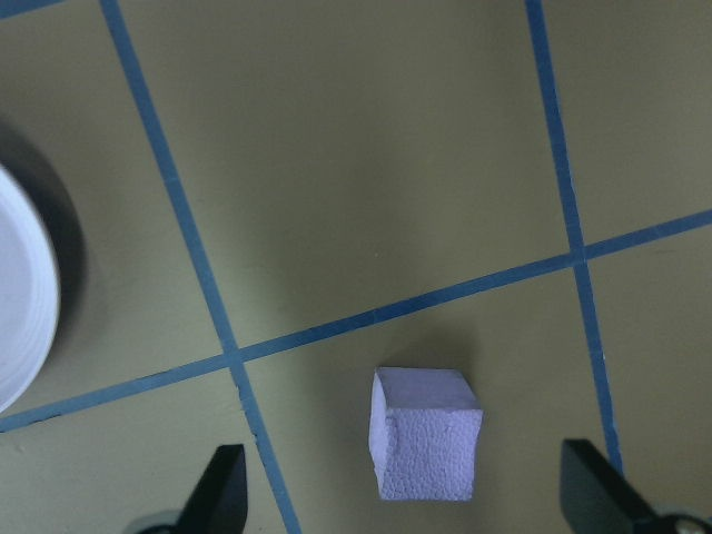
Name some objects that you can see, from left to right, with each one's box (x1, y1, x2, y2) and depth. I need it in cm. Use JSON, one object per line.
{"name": "white plate", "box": [0, 166, 60, 412], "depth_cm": 31.9}
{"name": "purple foam block", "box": [369, 367, 483, 501], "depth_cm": 29.4}

